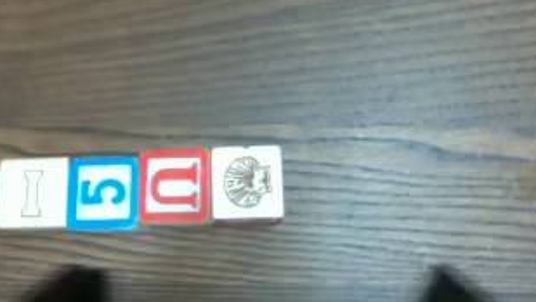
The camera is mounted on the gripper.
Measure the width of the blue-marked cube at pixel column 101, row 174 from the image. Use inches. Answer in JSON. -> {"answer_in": 1.1}
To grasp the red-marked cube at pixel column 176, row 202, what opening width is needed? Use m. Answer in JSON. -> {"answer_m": 0.028}
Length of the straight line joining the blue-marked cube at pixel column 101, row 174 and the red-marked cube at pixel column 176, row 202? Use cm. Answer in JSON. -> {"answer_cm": 3.4}
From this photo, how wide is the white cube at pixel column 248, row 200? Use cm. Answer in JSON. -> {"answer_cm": 2.9}
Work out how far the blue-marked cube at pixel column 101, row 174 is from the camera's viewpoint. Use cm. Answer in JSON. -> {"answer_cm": 23.8}
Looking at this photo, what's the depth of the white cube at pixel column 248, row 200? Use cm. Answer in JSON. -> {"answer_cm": 23.2}
